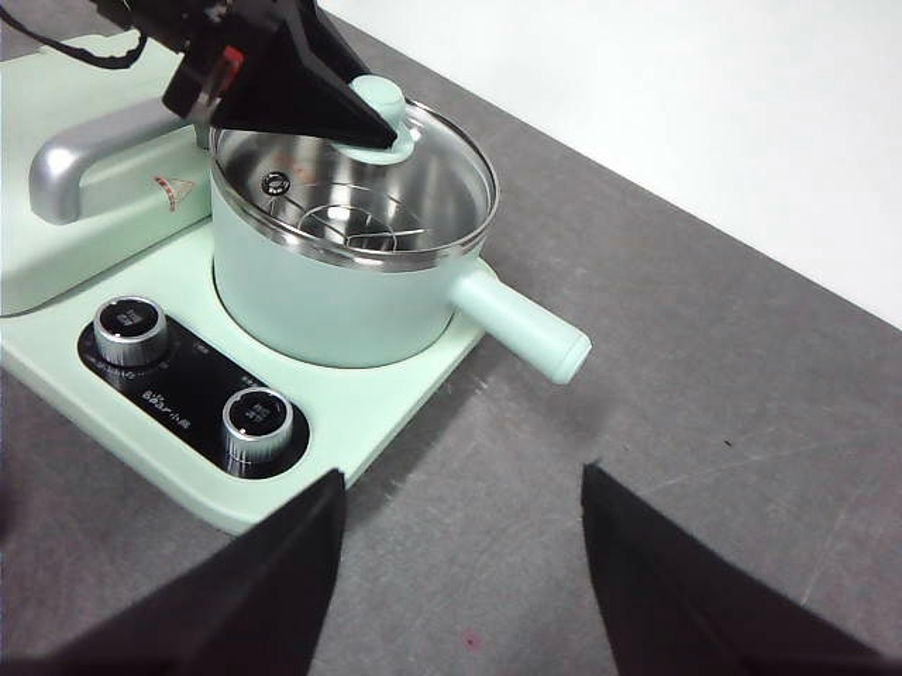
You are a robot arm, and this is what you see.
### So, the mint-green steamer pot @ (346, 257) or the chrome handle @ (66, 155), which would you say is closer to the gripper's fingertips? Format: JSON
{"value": "mint-green steamer pot"}

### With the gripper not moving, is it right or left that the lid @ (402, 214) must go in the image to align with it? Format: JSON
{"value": "right"}

